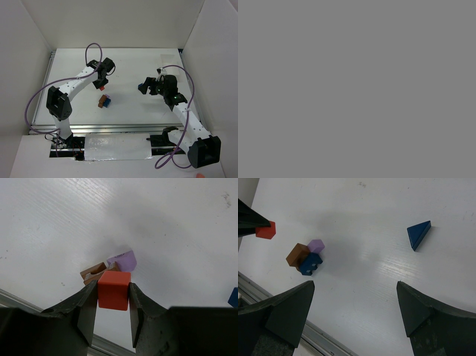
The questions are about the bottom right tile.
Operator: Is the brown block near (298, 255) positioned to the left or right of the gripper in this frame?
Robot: Left, that's it.
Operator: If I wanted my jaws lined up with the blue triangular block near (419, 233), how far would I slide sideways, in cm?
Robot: Should be 11.0 centimeters to the right.
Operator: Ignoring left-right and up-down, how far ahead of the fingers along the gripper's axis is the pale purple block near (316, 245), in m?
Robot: That'd be 0.208 meters.
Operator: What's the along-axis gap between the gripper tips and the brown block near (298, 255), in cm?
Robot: Around 17.5 centimeters forward.
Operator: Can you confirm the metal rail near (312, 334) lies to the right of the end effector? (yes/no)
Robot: No
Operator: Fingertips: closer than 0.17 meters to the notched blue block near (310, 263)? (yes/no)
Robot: No
